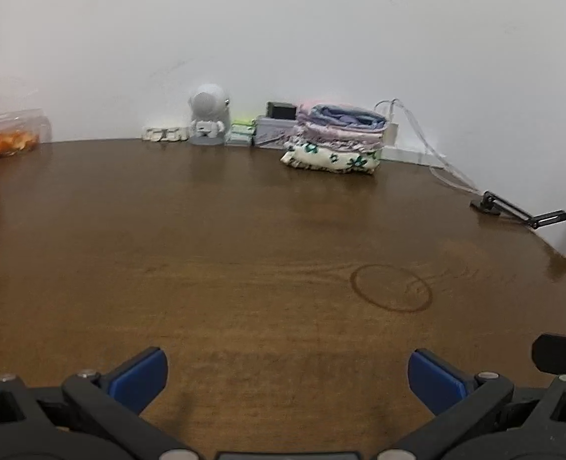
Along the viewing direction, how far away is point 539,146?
Close to 86.1 cm.

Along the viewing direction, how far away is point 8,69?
Close to 68.9 cm.

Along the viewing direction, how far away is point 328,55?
Close to 76.2 cm.

